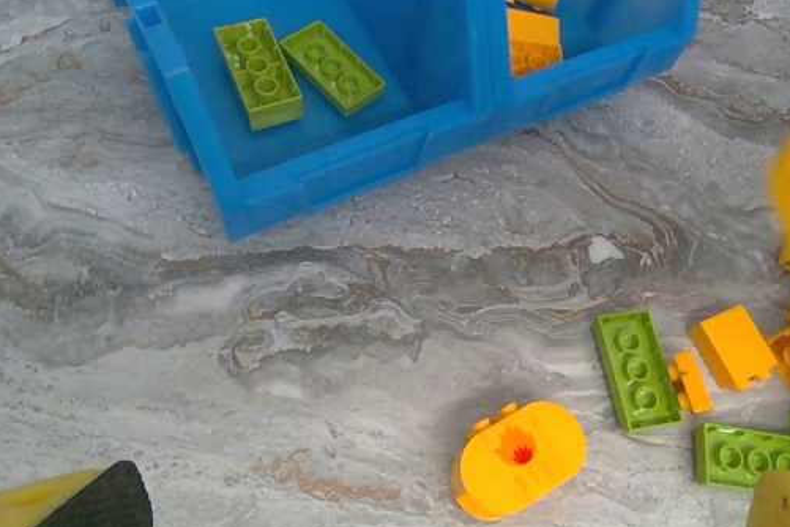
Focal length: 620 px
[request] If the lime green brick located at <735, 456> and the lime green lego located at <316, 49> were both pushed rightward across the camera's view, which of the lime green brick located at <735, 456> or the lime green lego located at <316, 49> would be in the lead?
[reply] the lime green brick
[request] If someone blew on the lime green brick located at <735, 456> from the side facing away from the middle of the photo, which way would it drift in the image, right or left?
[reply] left
